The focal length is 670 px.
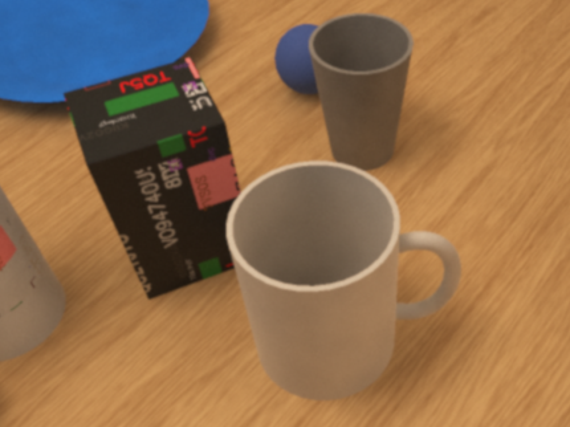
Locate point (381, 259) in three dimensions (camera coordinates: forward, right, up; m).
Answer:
(0.322, 0.047, -0.022)

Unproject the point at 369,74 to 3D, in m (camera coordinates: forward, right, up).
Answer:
(0.447, 0.056, 0.091)

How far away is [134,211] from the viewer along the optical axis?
0.40 m

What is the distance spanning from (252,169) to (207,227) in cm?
11.6

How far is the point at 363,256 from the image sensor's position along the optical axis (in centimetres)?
41.3

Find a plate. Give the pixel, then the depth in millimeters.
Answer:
[76, 27], 690 millimeters

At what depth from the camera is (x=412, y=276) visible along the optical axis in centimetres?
45.2

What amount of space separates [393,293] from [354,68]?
8.80 inches

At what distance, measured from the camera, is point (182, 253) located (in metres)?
0.44

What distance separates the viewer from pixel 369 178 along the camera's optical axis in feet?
1.18

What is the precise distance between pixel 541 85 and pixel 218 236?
0.32 metres

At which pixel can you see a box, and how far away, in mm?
(161,171), 391 mm

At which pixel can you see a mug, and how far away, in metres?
(325, 247), 0.423 metres

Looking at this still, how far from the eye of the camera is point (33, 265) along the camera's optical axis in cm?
42.5

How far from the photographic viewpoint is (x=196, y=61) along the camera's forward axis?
2.107 ft

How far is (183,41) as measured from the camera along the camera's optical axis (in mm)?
633
